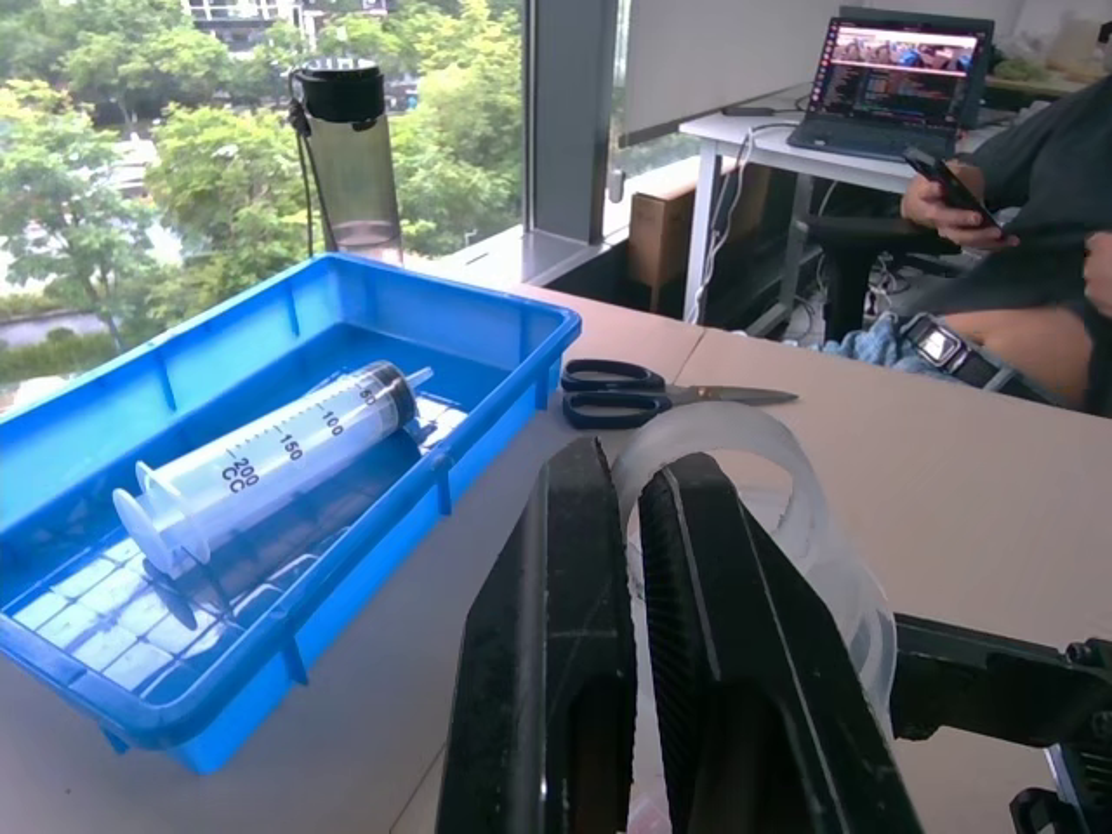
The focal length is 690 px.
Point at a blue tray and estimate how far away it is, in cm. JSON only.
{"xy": [106, 435], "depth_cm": 40.9}
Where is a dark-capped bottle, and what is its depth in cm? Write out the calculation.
Pixel: (346, 158)
Opposite edges: (310, 164), (391, 155)
Span in pixels = sqrt((391 - 310)**2 + (164 - 155)**2) = 81 px
Physical span ~ 6.8 cm
Depth = focal length * physical span / span in pixels = 690 * 6.8 / 81 = 57.9 cm
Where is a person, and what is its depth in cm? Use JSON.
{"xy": [1025, 207], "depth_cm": 91.5}
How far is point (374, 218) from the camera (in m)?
0.581
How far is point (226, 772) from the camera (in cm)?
27.3
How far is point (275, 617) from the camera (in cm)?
27.2
